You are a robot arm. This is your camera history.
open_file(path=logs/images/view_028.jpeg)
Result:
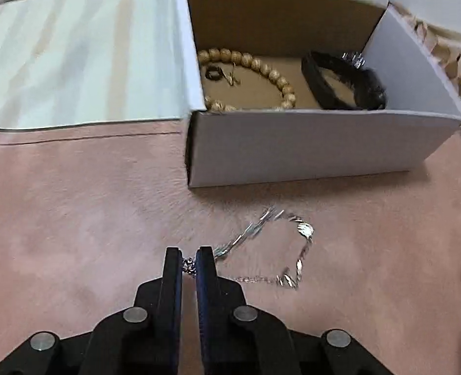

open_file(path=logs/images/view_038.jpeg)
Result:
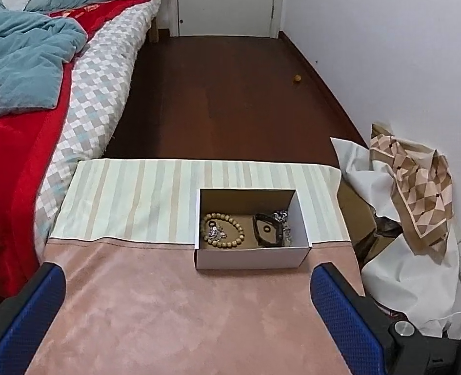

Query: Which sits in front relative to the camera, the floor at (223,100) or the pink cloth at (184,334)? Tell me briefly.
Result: Closer: the pink cloth
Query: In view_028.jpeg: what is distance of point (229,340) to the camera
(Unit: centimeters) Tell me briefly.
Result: Roughly 7.1 cm.
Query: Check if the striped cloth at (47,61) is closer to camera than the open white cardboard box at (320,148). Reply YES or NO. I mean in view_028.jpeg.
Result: NO
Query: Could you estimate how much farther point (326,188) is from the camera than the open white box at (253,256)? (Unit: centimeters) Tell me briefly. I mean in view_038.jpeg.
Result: It's 18.1 cm deeper.
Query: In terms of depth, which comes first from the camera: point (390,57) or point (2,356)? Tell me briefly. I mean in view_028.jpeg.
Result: It looks like point (2,356) is nearer.
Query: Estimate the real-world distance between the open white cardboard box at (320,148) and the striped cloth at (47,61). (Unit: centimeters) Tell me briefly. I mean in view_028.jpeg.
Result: The distance is about 21.6 cm.
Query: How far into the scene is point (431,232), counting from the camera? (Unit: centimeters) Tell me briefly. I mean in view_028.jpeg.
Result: Looks like 19.4 cm.
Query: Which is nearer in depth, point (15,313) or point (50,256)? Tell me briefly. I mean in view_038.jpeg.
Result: Point (15,313), it seems.
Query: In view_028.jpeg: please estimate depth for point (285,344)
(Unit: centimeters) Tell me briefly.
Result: Estimated at 6.5 cm.
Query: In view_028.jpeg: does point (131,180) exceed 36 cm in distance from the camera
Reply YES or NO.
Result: NO
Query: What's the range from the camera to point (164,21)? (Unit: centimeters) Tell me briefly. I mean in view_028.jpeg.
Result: Somewhere near 23.9 cm.
